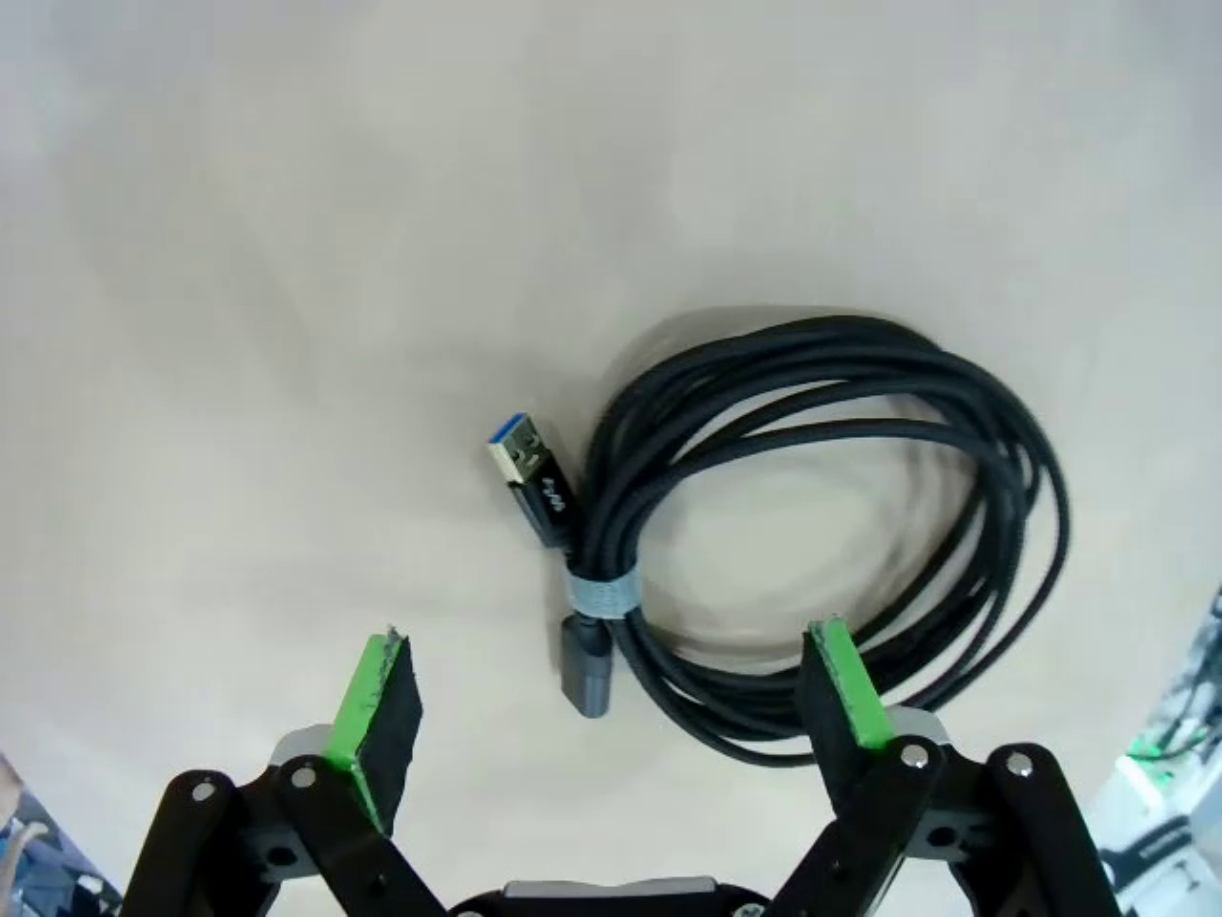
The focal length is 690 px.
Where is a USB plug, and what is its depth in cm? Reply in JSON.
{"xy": [533, 478], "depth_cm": 16.3}
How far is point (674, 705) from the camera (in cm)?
19.2
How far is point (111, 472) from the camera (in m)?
0.162
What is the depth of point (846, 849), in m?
0.077
